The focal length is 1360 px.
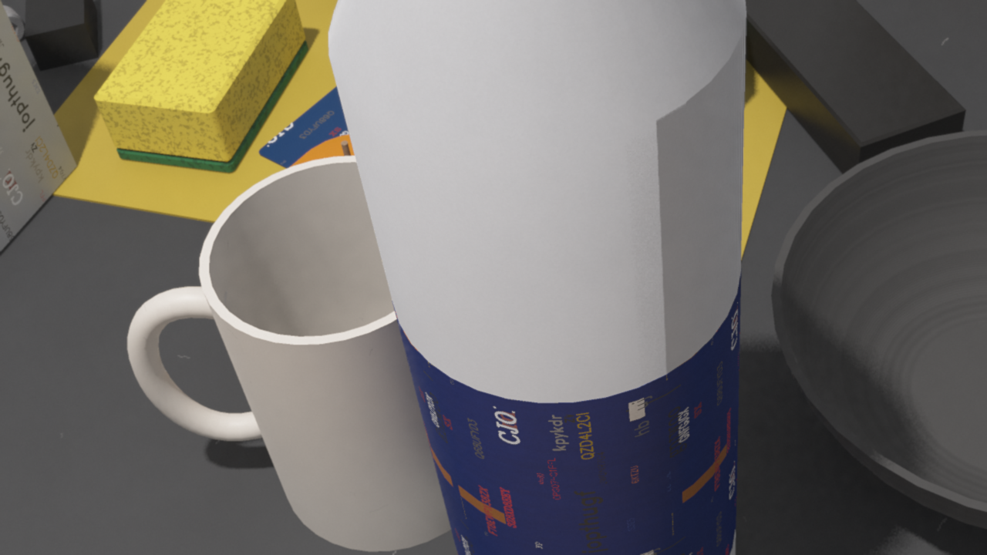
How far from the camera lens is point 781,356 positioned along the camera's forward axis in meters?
0.510

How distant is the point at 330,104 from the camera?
2.105 ft

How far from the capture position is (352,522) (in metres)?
0.461

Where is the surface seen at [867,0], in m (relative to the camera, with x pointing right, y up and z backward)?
(0.179, 0.133, -0.651)

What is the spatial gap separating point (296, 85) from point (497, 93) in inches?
16.45

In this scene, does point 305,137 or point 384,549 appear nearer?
point 384,549

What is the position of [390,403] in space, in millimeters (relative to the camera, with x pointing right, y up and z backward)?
(-32, -39, -417)

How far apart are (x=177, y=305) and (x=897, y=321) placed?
26.1 cm

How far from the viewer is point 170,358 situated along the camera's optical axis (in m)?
0.546

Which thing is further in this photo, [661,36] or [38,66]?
[38,66]

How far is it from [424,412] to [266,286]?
126mm

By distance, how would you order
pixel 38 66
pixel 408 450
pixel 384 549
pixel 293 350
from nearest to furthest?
pixel 293 350 → pixel 408 450 → pixel 384 549 → pixel 38 66

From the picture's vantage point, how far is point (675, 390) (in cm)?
32.1

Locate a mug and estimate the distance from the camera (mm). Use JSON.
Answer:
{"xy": [311, 386], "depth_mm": 406}

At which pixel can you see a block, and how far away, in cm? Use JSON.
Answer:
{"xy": [846, 78], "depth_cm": 57.3}

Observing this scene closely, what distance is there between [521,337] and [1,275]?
14.49 inches

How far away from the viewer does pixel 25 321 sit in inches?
22.45

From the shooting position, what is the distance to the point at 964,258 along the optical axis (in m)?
0.514

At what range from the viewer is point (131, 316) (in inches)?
22.24
